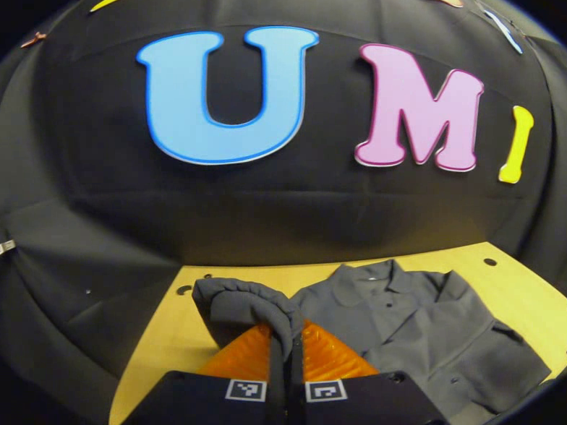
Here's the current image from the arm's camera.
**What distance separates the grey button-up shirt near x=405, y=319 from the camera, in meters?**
The depth is 0.366 m.

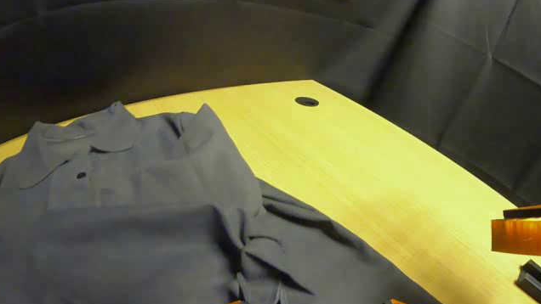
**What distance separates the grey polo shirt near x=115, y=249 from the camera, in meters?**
The depth is 0.173 m.

